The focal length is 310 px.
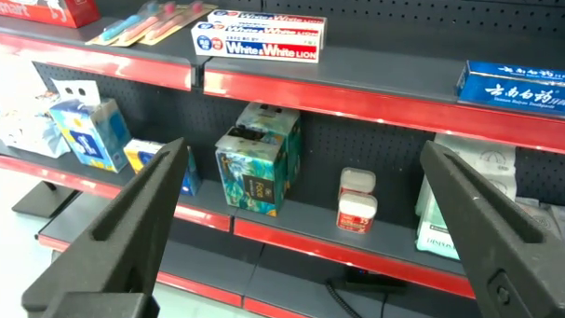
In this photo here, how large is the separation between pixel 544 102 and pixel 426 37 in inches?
9.83

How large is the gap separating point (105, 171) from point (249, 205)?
0.412 m

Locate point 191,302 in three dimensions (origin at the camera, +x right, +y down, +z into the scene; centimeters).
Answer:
(-29.4, 46.3, 98.1)

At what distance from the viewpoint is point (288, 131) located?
2.233 feet

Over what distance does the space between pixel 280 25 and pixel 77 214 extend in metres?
1.036

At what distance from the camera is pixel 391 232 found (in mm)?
711

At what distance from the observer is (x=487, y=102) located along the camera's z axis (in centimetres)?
39.7

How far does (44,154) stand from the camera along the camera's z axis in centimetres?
87.2

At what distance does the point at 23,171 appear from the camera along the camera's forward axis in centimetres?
88.0

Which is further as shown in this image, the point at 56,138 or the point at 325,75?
the point at 56,138

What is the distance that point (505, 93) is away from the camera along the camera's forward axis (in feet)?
1.265

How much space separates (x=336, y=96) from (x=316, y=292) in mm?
703

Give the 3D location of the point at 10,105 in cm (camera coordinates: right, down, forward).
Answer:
(-78.1, -15.2, 87.8)

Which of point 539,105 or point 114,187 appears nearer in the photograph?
point 539,105

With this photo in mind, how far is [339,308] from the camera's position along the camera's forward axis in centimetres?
90.5

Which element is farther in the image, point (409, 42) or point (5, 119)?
point (5, 119)

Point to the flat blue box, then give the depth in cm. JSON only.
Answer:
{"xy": [524, 86], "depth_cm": 37.5}

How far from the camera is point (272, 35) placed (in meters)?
0.473
